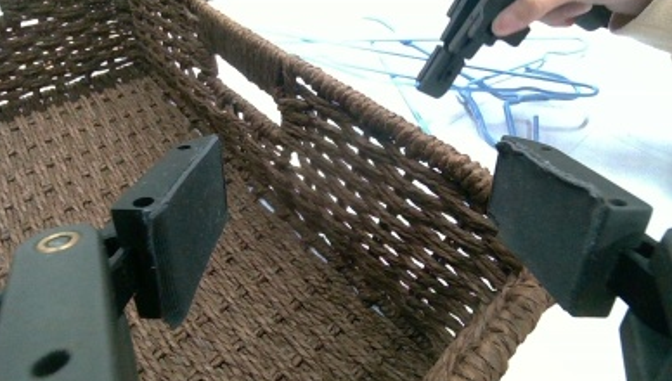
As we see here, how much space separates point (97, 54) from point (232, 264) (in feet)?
0.807

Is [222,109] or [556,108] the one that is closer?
[222,109]

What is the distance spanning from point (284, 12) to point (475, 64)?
24.5 cm

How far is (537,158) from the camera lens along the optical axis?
0.091 meters

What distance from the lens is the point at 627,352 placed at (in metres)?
0.071

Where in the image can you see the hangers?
[523,80]

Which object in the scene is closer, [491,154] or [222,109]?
[222,109]

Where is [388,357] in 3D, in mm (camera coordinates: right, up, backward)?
(28, -87, -196)

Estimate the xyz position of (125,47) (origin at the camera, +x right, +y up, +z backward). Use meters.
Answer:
(-0.194, 0.132, -0.344)

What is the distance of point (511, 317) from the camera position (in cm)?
9.2

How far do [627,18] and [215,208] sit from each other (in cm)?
33.7

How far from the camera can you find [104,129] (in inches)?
11.84

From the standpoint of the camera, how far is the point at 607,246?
7.3 cm

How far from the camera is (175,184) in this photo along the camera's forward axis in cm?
8.0

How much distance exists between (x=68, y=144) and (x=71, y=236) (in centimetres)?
27.0

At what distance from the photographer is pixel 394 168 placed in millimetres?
159

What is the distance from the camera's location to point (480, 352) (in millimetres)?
86

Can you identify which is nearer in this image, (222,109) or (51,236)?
(51,236)
